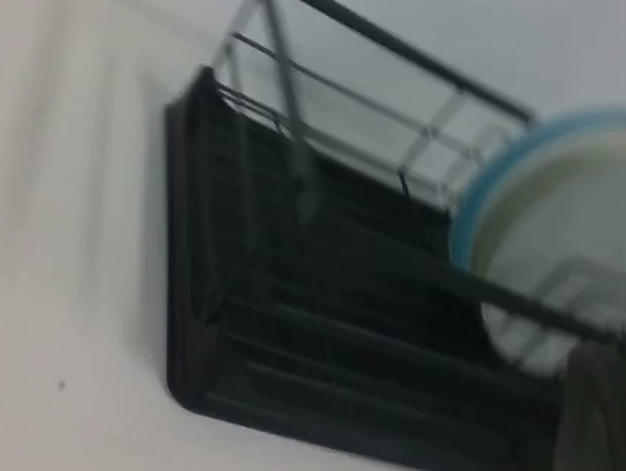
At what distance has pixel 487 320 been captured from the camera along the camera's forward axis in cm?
57.4

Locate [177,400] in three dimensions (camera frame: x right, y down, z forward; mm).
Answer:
(-60, 74, 393)

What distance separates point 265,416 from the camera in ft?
1.366

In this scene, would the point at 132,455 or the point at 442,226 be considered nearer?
the point at 132,455

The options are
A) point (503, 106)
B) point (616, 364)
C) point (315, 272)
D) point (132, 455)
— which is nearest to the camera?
point (616, 364)

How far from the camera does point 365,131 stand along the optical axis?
78.0 centimetres

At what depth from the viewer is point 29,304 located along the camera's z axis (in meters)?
0.397

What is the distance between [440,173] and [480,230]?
206 mm

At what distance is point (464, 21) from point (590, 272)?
0.243m

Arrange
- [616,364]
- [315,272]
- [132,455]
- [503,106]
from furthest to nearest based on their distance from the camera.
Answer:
[503,106] → [315,272] → [132,455] → [616,364]

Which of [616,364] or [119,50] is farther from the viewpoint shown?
[119,50]

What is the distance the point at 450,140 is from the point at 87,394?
1.626 ft

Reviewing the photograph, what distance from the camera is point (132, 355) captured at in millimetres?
403

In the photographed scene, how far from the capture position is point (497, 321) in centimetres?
56.6

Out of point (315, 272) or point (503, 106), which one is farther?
point (503, 106)

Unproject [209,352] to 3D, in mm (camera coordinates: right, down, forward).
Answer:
(-48, 54, 406)

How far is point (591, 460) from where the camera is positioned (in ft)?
0.353

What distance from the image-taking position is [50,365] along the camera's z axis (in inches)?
14.76

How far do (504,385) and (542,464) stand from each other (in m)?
0.055

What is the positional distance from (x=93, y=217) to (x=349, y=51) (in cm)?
34.7

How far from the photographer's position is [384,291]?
1.860 feet

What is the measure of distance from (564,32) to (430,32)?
11.4 cm

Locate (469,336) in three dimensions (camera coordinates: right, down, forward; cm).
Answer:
(10.1, 6.5, 57.3)
